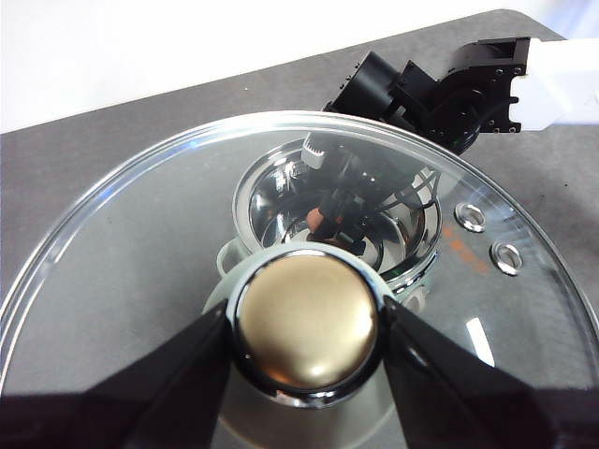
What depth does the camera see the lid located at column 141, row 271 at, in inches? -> 22.3in.
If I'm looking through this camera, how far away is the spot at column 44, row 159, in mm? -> 707mm.
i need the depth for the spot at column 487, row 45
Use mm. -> 351mm.
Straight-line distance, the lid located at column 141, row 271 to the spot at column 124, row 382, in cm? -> 51.9cm.
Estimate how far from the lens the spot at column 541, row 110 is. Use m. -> 0.347m.
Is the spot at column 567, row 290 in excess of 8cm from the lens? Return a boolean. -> True
